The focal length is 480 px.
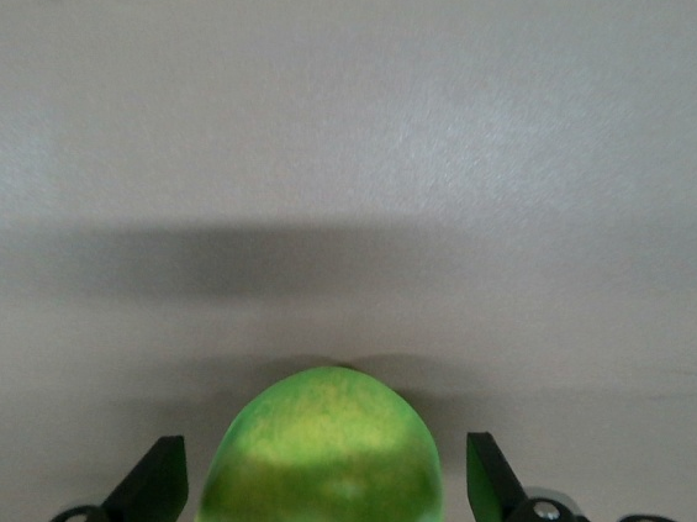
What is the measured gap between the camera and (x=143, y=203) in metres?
0.19

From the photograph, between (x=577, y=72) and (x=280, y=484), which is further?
(x=577, y=72)

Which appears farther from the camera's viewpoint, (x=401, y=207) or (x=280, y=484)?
(x=401, y=207)

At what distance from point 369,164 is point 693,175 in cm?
12.1

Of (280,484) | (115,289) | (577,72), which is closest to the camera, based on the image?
(280,484)

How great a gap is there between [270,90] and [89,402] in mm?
147

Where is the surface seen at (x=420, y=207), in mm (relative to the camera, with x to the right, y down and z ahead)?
(27, -20, 181)

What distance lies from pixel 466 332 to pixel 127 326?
0.446 feet

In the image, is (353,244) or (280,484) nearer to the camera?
(280,484)

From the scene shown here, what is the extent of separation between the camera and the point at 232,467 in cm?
13.8

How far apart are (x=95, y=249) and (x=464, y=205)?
0.14m

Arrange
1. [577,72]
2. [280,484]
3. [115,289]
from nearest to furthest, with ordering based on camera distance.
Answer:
[280,484]
[577,72]
[115,289]

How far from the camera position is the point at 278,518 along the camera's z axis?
0.13 m

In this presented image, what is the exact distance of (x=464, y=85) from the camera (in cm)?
17.4

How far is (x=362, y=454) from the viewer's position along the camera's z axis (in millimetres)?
135

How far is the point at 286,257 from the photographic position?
186 mm

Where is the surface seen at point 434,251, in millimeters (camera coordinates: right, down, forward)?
(33, -4, 183)

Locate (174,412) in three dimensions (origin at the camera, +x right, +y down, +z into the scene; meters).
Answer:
(-0.072, 0.063, 0.197)

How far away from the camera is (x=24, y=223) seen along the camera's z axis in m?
0.19

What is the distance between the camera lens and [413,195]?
0.18 meters

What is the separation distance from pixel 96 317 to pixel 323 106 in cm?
12.4

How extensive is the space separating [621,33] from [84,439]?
10.37 inches

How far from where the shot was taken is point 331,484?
0.427ft
